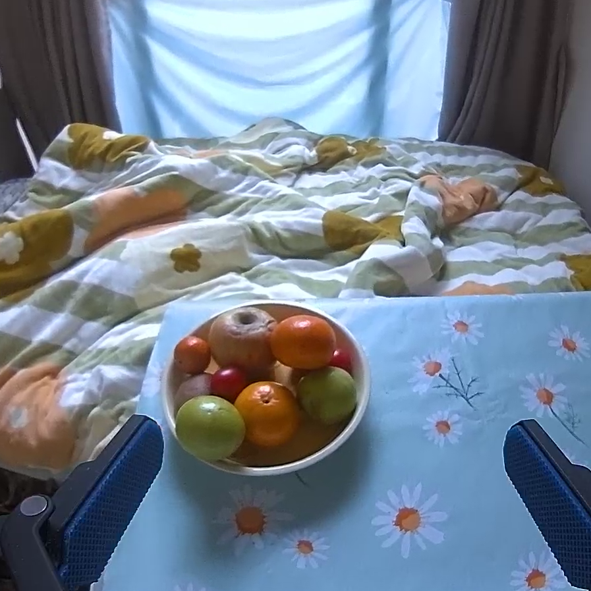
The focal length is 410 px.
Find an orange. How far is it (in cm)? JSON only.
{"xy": [270, 410], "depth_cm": 32.7}
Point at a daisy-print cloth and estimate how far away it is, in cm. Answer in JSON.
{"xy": [402, 550], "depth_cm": 28.8}
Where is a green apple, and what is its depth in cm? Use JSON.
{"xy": [211, 428], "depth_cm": 28.5}
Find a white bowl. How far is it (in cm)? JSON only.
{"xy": [358, 354], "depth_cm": 39.7}
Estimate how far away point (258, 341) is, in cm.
36.7
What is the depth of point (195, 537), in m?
0.288
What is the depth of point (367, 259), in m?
0.724
